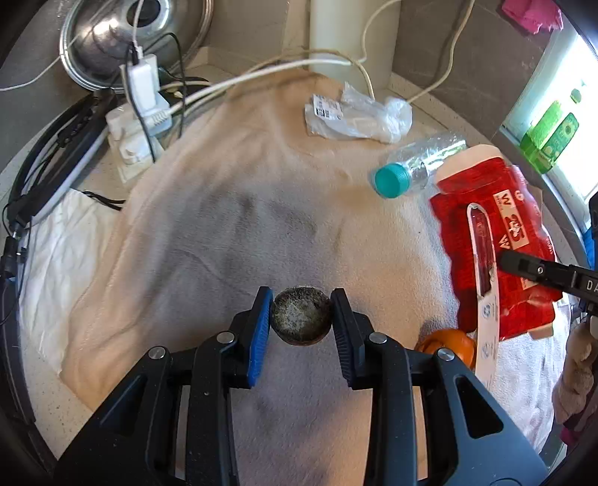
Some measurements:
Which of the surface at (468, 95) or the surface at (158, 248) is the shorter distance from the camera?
surface at (158, 248)
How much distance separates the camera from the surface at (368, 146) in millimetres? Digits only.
260
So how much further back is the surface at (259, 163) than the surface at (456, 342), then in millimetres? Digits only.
88
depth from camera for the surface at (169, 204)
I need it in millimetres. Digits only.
172
